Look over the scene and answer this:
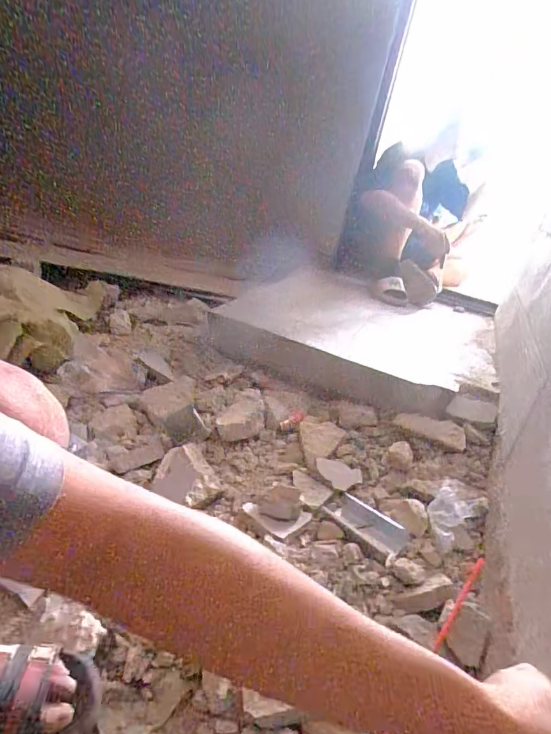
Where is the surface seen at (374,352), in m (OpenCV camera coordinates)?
(0.296, -0.045, 1.344)

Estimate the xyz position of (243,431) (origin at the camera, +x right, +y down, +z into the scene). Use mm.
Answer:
(-72, 144, 1001)

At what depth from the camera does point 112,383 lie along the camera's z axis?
3.589ft

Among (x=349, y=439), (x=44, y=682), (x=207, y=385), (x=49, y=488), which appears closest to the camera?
(x=49, y=488)

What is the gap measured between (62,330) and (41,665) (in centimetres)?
77.0

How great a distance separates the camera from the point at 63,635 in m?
0.578

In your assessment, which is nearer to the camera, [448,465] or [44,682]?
[44,682]

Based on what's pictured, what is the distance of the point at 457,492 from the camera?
0.882m

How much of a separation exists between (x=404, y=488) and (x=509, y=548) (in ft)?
0.689

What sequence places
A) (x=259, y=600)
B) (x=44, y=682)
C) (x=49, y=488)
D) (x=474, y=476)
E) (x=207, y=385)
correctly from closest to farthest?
1. (x=49, y=488)
2. (x=259, y=600)
3. (x=44, y=682)
4. (x=474, y=476)
5. (x=207, y=385)

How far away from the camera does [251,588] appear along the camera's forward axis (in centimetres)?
25.0

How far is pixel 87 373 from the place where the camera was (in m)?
1.068

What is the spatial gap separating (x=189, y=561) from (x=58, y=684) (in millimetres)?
406

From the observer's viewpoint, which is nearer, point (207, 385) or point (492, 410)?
point (492, 410)

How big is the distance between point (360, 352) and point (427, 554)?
634 millimetres

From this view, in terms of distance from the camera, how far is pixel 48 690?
49.2 cm

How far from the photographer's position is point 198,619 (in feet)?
0.822

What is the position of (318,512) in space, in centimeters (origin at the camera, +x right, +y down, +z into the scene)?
(8.0, 27.2, 83.5)

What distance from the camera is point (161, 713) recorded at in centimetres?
53.3

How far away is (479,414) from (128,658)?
0.825 meters

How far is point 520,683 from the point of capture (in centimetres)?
29.2

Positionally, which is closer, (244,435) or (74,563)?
(74,563)
